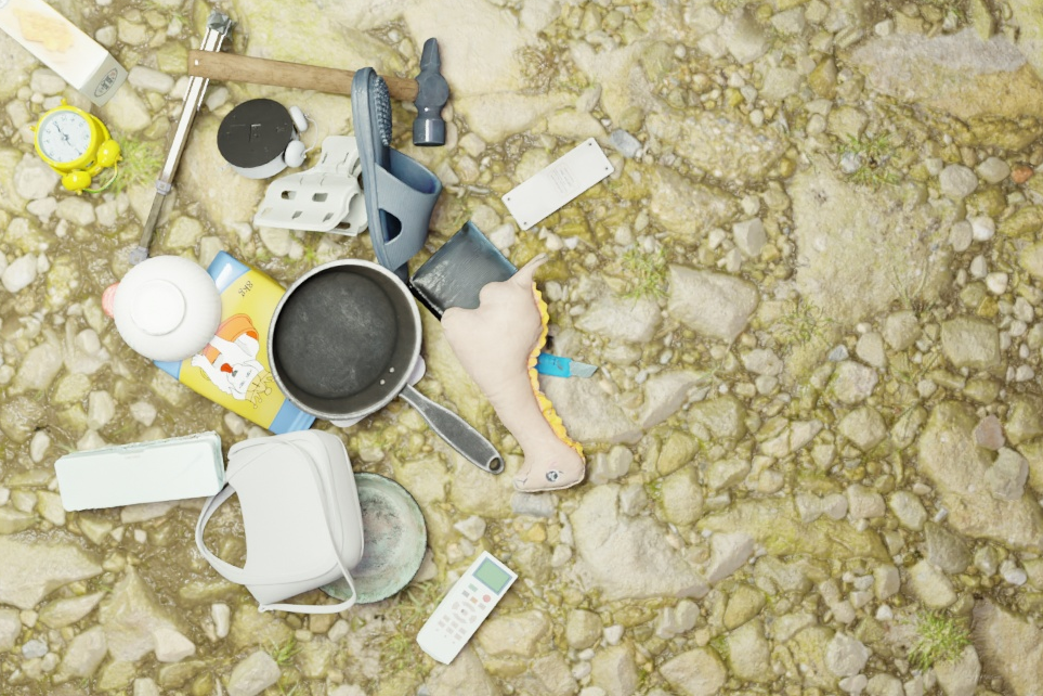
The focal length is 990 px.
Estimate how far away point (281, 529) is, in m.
1.102
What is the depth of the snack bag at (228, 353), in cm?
117.9
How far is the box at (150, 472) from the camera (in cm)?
117.5
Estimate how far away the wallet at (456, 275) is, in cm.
121.5
